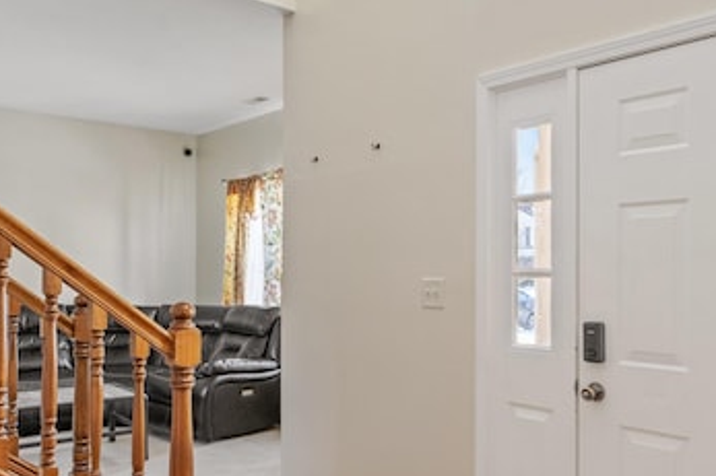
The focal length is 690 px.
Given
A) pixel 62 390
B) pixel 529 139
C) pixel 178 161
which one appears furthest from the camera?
pixel 178 161

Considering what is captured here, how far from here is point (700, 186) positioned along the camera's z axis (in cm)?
208

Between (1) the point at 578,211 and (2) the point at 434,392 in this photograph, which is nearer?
(1) the point at 578,211

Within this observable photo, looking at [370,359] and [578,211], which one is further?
[370,359]

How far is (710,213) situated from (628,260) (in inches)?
11.7

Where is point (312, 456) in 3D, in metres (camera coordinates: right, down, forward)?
(-0.23, 1.12, 3.48)

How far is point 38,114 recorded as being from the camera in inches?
258

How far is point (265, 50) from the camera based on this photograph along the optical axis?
4.70 m

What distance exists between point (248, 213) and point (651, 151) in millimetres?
4957

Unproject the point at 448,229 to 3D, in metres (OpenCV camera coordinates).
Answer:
(0.37, -0.03, 2.83)

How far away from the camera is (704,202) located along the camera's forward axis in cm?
207

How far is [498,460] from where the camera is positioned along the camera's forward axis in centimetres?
262

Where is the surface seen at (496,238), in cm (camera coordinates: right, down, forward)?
(53, 0, 267)

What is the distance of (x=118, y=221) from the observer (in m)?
7.04

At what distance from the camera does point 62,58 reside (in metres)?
4.91

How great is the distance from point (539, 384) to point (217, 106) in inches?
182

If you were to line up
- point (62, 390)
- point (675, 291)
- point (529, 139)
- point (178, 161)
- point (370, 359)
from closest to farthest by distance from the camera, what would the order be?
point (675, 291), point (529, 139), point (370, 359), point (62, 390), point (178, 161)

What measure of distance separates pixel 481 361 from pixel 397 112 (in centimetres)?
116

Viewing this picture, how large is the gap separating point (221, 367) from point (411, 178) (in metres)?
2.88

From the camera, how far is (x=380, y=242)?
3.15m

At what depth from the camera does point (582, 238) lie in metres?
2.38

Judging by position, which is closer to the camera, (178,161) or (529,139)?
(529,139)

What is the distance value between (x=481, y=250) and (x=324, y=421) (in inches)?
51.4
